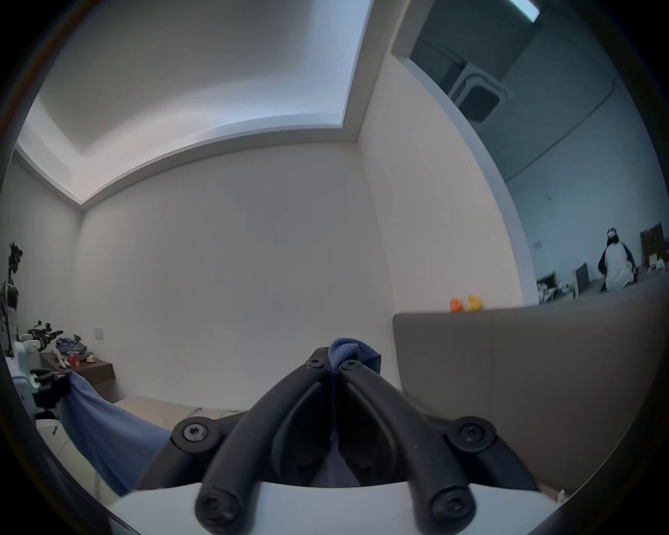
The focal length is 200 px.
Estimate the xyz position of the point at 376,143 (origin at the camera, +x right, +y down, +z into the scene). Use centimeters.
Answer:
(26.7, -79.4, 108.1)

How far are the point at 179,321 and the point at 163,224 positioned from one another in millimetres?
735

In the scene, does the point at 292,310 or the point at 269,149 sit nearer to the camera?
the point at 292,310

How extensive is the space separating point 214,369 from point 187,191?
128.1 centimetres

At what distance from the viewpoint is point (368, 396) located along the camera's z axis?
0.213 ft

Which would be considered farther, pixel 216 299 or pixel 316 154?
pixel 316 154

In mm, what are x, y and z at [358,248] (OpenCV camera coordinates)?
(148, -117, 1198)

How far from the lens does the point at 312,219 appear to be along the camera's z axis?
121.3 centimetres

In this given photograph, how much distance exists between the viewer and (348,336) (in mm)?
1075

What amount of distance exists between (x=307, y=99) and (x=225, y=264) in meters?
1.50

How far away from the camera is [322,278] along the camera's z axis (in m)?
1.14

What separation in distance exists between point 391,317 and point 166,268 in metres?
1.51

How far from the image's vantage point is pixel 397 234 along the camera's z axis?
1.02 metres

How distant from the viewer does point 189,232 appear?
3.623 ft

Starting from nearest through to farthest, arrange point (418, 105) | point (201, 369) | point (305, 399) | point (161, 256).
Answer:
point (305, 399) < point (418, 105) < point (201, 369) < point (161, 256)

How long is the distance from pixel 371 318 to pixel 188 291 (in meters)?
1.15

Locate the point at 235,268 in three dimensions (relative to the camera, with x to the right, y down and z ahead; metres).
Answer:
(-0.593, 0.003, 1.093)

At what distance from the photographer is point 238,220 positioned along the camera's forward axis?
3.806 feet

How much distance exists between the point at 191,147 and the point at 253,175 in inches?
24.85

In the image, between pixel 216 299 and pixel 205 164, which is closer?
pixel 216 299

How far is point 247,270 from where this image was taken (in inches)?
43.22

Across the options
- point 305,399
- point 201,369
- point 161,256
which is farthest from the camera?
point 161,256

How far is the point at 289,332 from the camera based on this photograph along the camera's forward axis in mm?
1047
